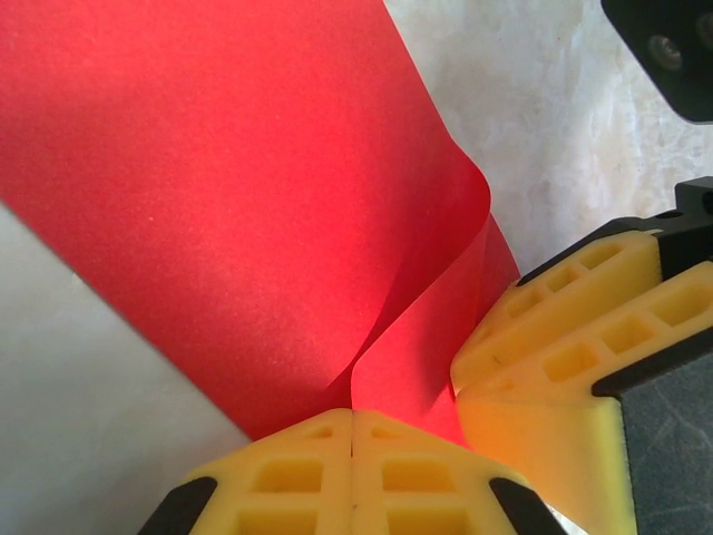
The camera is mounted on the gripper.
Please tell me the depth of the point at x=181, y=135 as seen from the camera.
Depth: 75 millimetres.
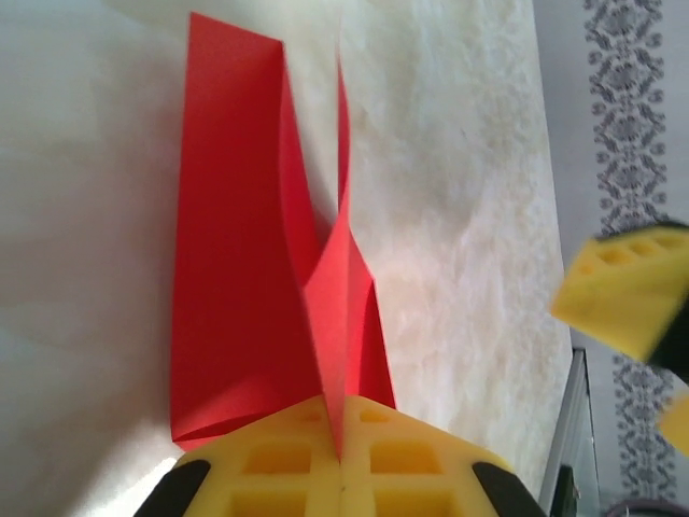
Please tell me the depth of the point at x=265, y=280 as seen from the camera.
Depth: 119 millimetres.
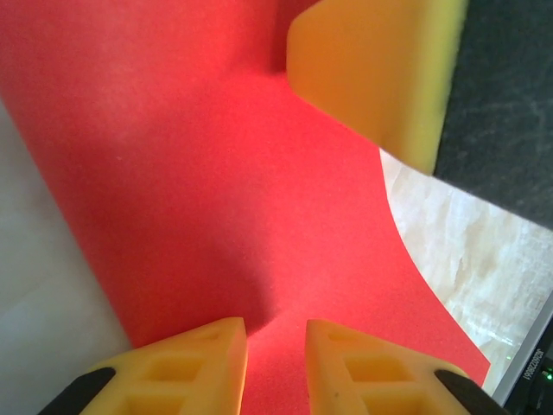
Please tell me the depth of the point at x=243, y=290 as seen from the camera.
Depth: 94 millimetres.
